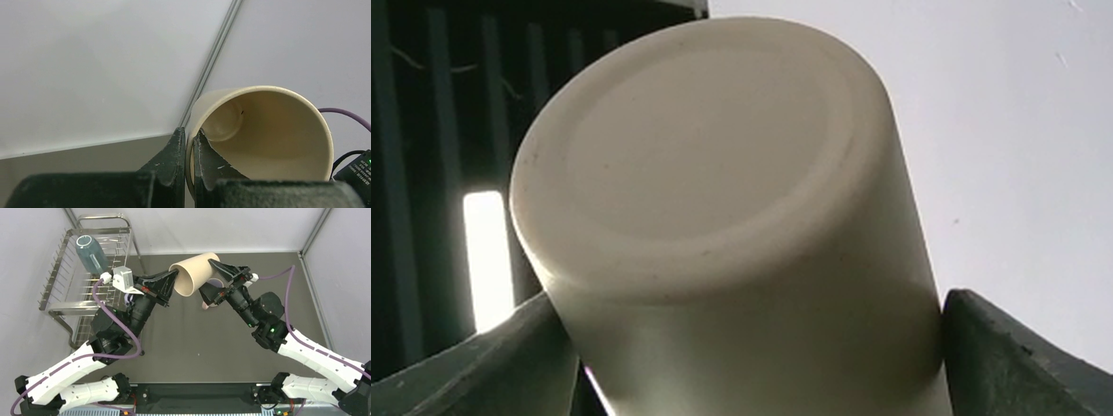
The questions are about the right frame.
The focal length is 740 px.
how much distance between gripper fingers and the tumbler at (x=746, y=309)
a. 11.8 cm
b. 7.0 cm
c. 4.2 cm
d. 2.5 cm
c
